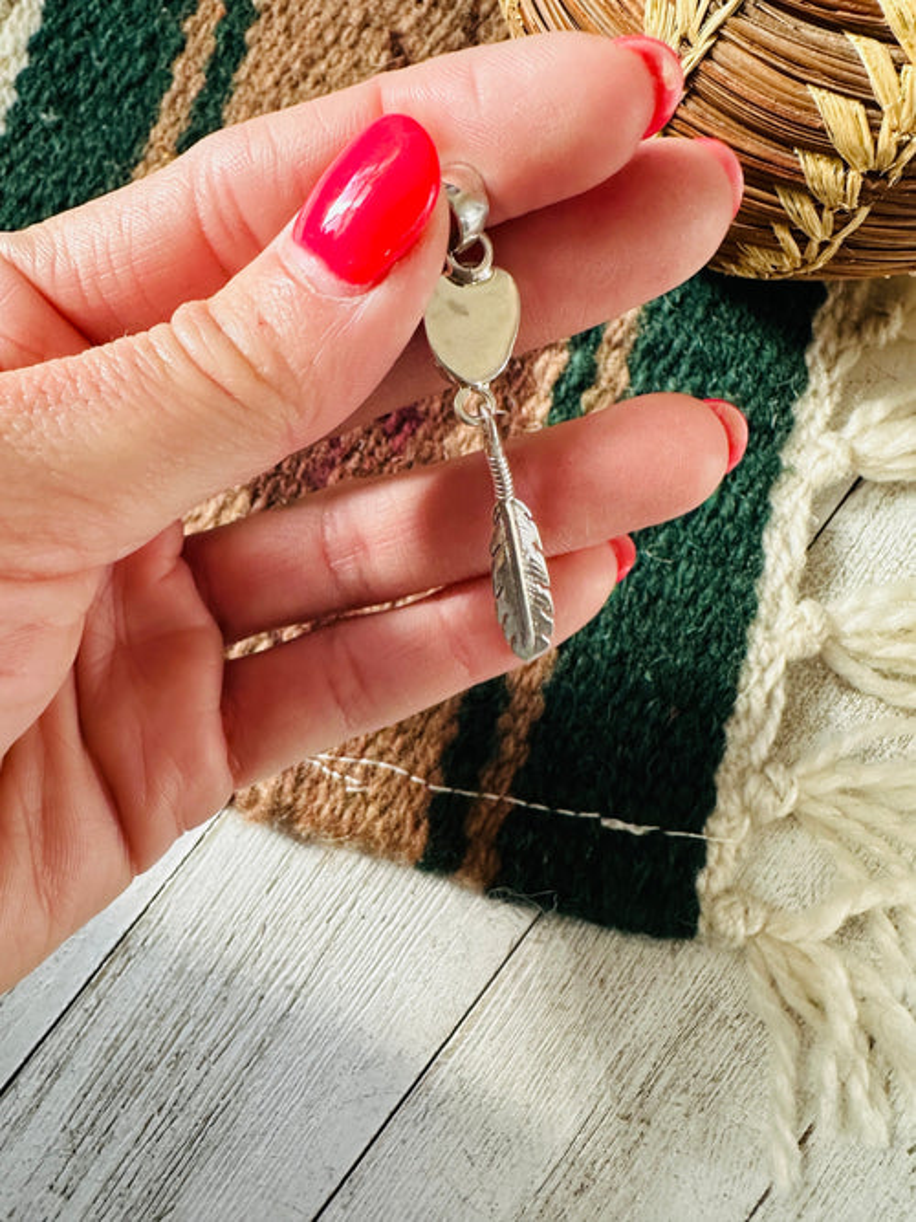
Relative to the camera, the feather charm at <517, 557> sits at a depth of 20.7 centimetres.
The distance separating the feather charm at <517, 557> and the silver feather pendant at <475, 361> is roughly 2.2 centimetres.
Between the silver heart shape at <473, 327> and the point at <196, 904>, the distance is 9.4 centimetres.
Checking the point at <154, 123> against the silver heart shape at <473, 327>, the one with less depth is the silver heart shape at <473, 327>.
The picture puts the silver feather pendant at <475, 361> at a depth of 20.2 centimetres.
The point at <321, 656> lies at roughly 23.4 centimetres from the camera.
Relative to the camera, the point at <567, 460> sits at a depth of 21.9 centimetres.
Between the point at <154, 123> and the point at <321, 656>, the distance is 8.3 centimetres.
